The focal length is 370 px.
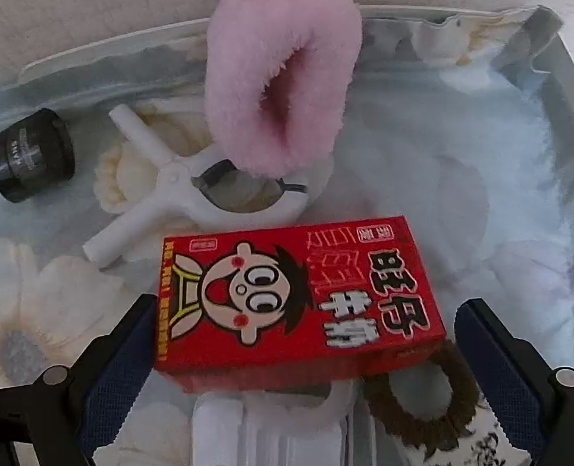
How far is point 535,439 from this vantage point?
6.0 centimetres

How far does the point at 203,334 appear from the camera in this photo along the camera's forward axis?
9.8 cm

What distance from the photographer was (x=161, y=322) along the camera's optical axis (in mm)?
100

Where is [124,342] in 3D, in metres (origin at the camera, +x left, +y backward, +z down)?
(0.043, -0.086, 0.028)

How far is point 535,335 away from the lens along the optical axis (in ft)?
0.417

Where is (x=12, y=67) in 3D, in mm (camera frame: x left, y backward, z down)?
(152, -143, -88)

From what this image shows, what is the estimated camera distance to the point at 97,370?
2.91 inches

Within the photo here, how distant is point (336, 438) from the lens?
11.0cm

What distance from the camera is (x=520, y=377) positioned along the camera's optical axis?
0.228 ft

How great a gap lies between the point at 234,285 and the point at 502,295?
109mm

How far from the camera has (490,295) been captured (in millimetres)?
133

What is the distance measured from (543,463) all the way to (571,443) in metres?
0.010
